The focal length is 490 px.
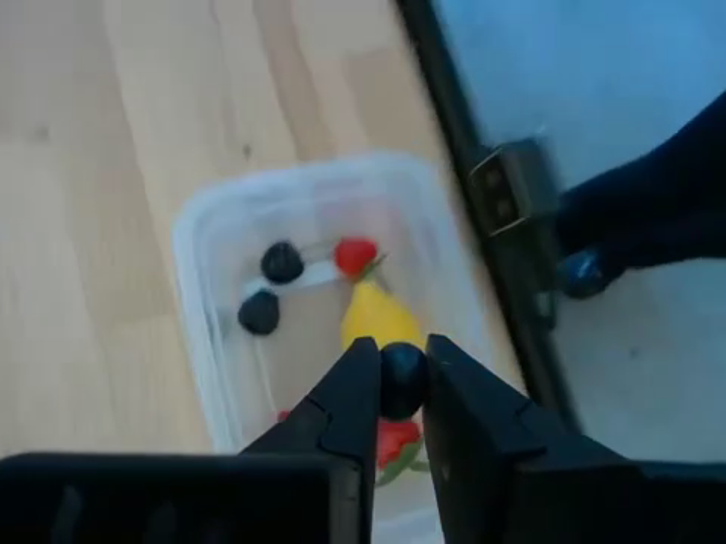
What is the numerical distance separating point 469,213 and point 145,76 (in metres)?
0.229

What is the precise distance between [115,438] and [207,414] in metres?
0.052

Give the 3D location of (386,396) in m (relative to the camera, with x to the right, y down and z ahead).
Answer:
(0.004, 0.024, 0.093)

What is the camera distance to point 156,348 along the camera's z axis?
281 millimetres

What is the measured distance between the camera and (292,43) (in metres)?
0.341

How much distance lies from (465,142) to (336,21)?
13.1 centimetres

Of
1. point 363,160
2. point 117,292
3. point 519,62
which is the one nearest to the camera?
point 117,292

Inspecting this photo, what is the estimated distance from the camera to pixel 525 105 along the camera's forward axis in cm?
88.7

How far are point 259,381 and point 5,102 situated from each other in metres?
0.234

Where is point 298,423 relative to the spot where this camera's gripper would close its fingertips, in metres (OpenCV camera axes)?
(-0.014, 0.000, -0.044)

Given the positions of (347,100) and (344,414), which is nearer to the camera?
(344,414)

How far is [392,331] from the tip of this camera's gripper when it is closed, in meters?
0.148

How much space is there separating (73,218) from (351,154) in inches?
7.03

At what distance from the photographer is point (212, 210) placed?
29.2 centimetres

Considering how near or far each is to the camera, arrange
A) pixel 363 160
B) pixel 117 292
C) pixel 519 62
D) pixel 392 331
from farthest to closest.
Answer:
1. pixel 519 62
2. pixel 363 160
3. pixel 117 292
4. pixel 392 331

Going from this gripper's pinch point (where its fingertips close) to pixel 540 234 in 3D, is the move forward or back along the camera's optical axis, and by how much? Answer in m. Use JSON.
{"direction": "forward", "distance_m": 0.160}

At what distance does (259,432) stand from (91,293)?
0.420 ft

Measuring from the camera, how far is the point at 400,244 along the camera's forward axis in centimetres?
30.7

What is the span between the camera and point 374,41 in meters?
0.353

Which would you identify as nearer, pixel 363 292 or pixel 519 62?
pixel 363 292

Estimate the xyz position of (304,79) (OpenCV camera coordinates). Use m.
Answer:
(-0.040, -0.133, 0.336)

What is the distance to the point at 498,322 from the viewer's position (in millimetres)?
305

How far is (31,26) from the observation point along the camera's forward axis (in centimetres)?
30.6

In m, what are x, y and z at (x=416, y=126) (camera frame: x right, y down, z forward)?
(0.037, -0.102, 0.346)

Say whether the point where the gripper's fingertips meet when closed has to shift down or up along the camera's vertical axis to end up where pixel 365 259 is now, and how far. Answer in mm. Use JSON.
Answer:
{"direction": "up", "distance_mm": 28}

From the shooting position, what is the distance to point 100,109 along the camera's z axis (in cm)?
30.3

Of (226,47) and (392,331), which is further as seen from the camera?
(226,47)
